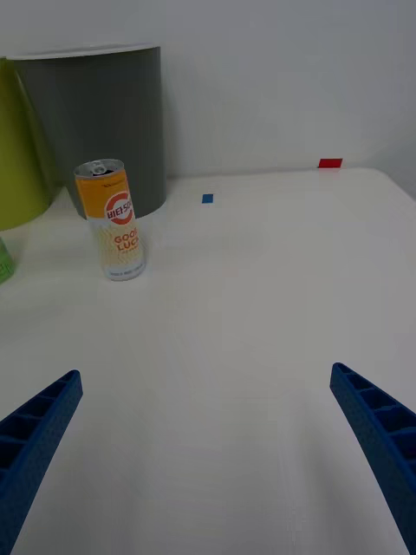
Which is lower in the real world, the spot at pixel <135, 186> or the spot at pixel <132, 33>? the spot at pixel <135, 186>
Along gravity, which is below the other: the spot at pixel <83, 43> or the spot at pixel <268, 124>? the spot at pixel <268, 124>
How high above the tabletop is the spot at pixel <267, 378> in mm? 0 millimeters
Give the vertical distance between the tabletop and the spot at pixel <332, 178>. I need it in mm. 0 millimeters
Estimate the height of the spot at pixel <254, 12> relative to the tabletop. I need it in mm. 255 millimeters
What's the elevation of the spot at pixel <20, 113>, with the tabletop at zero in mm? 156 millimeters
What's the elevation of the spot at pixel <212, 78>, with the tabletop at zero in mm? 169 millimeters
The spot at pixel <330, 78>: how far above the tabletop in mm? 157 millimeters
